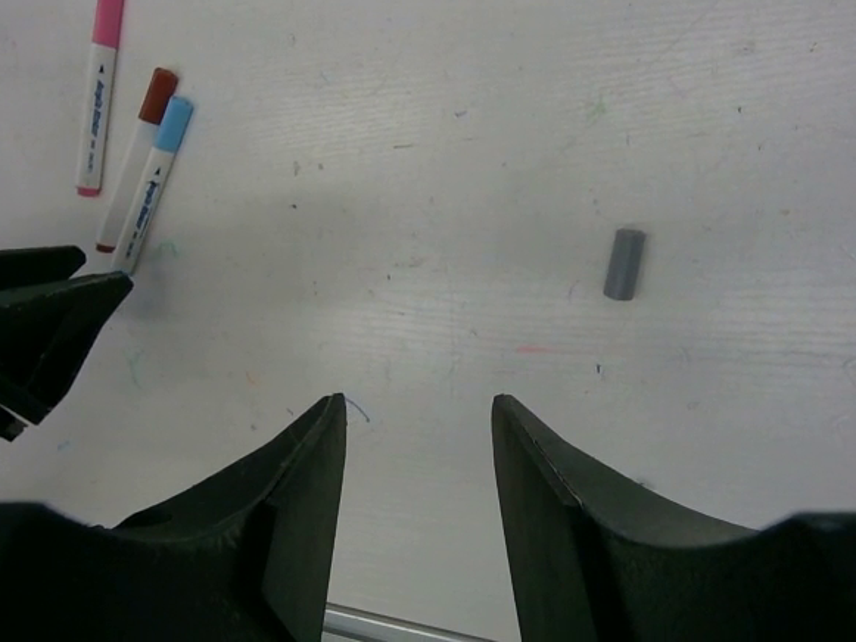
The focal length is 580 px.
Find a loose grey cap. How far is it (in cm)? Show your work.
Location: (623, 262)
Edges: (618, 301), (631, 228)
Apparent size = sqrt((631 - 618)^2 + (301 - 228)^2) = 74 px
True size: about 3.2 cm
Depth = focal length * true size / apparent size = 580 * 3.2 / 74 = 25.1 cm
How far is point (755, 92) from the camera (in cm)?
22.6
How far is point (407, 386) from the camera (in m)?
0.31
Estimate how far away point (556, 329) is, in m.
0.28
